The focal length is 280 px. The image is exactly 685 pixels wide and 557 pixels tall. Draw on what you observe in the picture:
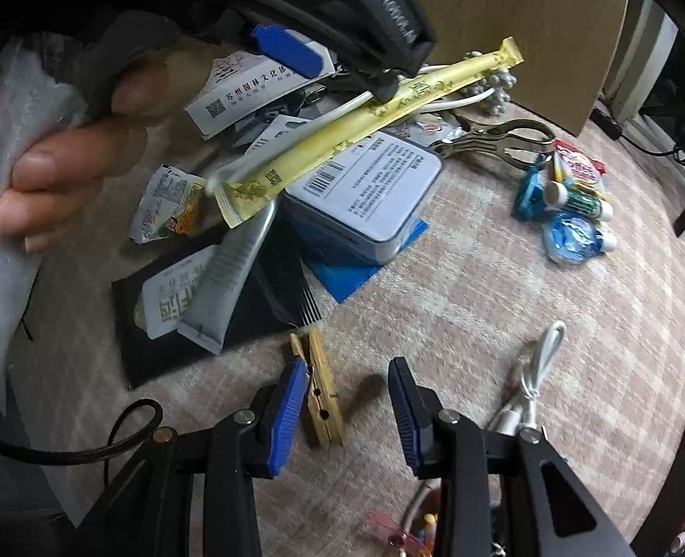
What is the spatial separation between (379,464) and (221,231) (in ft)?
0.518

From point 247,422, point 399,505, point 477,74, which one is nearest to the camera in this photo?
point 247,422

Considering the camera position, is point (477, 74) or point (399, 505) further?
point (477, 74)

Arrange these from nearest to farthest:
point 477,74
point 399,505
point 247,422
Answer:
point 247,422, point 399,505, point 477,74

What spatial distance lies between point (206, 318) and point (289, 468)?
0.304 ft

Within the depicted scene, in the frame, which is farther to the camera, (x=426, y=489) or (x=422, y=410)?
(x=426, y=489)

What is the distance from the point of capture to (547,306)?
0.131m

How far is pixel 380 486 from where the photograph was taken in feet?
0.363

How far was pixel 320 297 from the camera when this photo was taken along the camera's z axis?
0.149 metres

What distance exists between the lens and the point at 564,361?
0.390 ft

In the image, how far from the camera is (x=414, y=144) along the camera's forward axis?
0.142 metres

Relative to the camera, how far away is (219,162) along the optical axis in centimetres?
19.4

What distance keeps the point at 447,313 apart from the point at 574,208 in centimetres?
10.8

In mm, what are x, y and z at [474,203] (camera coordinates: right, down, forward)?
(82, -47, 158)

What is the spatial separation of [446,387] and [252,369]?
101mm

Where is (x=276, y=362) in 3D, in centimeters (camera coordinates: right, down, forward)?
(-3.4, 4.3, 13.9)

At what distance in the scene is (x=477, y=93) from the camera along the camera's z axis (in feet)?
0.524

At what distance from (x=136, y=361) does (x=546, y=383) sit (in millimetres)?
253

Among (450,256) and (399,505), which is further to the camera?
(450,256)

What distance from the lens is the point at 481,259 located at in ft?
0.477

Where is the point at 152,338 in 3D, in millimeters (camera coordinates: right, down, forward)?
(-122, 37, 147)

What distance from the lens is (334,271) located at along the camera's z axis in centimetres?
15.1

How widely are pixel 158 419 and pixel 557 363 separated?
24.3 centimetres
